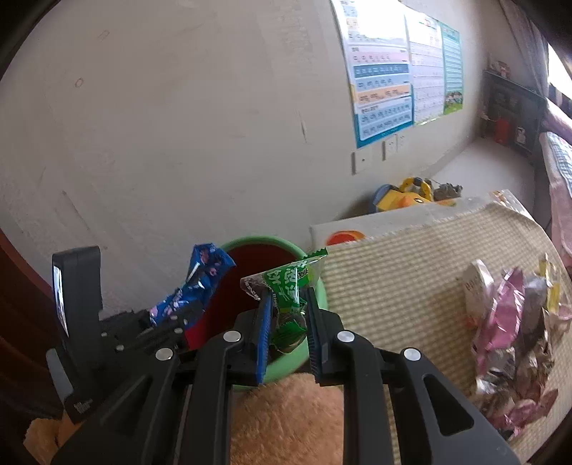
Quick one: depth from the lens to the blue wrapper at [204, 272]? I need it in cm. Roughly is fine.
22 cm
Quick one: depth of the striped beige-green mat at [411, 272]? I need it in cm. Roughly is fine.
28 cm
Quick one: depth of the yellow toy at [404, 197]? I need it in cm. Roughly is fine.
72 cm
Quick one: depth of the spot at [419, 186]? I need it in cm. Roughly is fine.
74 cm
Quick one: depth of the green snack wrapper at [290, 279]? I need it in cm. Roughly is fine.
12 cm
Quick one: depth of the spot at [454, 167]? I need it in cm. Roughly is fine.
112 cm
